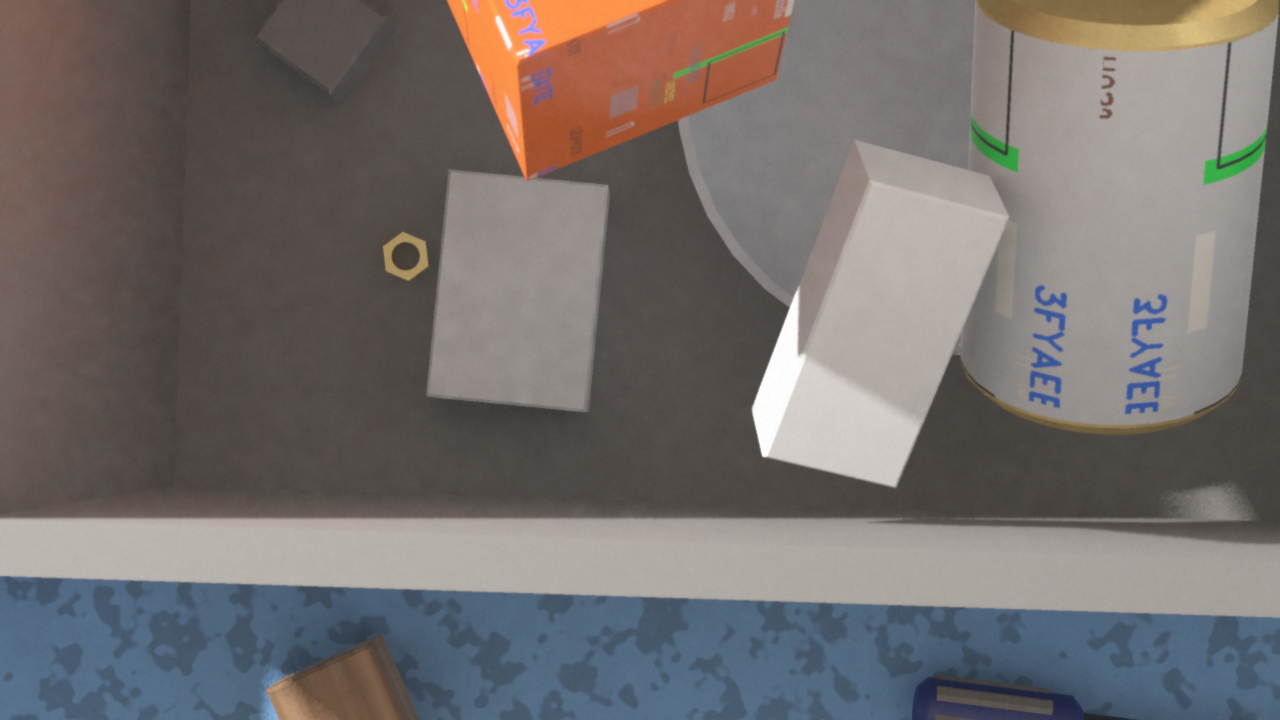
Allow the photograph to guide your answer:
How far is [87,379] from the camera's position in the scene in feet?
2.00

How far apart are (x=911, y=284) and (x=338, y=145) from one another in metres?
0.22

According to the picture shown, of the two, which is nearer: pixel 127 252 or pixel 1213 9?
pixel 1213 9

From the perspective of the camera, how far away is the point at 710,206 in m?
0.68

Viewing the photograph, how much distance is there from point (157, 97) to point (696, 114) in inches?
6.05

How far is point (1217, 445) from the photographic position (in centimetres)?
72.8

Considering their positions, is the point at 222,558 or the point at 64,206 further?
the point at 64,206

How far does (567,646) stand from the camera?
0.73 m

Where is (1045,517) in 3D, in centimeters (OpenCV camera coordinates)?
(11.8, 4.6, 70.0)

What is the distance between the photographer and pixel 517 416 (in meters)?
0.73

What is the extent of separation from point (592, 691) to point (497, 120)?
17.5 cm

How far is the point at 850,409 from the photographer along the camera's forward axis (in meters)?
0.60

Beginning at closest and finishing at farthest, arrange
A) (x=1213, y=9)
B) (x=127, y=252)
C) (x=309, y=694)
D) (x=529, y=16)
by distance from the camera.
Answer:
(x=529, y=16), (x=1213, y=9), (x=127, y=252), (x=309, y=694)

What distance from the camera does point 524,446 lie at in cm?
72.8

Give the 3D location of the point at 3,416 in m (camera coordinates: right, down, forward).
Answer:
(-0.140, 0.012, 0.531)

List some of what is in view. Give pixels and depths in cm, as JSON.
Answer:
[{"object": "nut", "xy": [391, 250], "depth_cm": 72.2}]

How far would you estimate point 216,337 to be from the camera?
2.391ft

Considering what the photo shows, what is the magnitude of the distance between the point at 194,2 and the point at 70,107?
0.509 ft
